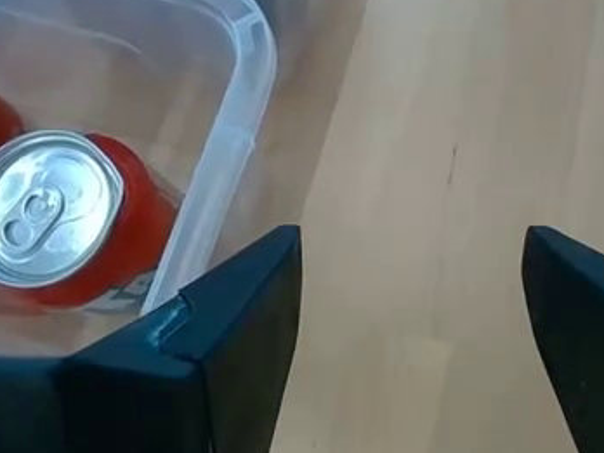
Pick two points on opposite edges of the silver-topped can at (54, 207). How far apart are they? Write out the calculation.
Actual span ≈ 6.3 cm
Edge pixels: (9, 142), (110, 289)
Apparent span = √((110 - 9)² + (289 - 142)²) = 178 px
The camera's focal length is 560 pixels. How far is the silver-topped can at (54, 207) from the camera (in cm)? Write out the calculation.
Depth = focal length × actual span / apparent span = 560 × 6.3 / 178 = 19.8 cm
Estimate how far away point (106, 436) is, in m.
0.041
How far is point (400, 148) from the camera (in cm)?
32.2
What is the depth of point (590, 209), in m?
0.310
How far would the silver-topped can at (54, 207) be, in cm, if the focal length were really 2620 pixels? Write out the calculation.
Depth = focal length × actual span / apparent span = 2620 × 6.3 / 178 = 92.7 cm
